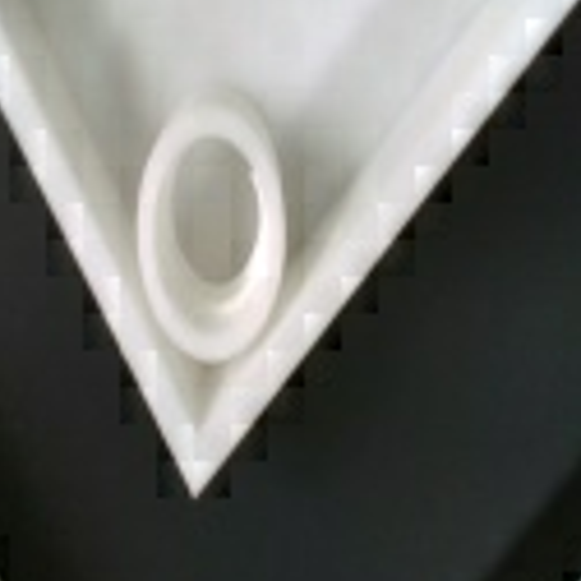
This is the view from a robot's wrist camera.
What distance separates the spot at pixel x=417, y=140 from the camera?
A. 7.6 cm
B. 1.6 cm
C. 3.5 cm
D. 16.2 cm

D

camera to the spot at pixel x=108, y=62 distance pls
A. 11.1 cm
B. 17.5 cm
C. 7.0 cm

B

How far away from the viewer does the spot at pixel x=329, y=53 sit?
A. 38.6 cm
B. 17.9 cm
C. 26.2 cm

B

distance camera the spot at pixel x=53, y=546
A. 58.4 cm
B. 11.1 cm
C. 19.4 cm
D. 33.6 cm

C

